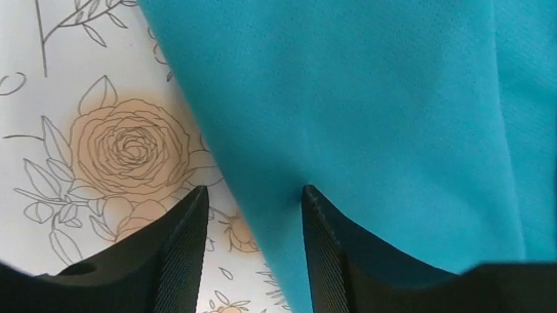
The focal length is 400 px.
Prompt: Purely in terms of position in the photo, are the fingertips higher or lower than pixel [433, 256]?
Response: higher

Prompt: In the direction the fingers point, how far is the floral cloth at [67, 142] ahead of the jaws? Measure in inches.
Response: 0.2 inches

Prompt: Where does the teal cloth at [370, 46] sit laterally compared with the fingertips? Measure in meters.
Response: right: 0.038 meters

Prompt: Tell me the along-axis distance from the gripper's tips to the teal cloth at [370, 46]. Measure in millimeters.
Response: 28 millimeters

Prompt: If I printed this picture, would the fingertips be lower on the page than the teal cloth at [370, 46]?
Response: yes

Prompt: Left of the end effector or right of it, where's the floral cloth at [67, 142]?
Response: left

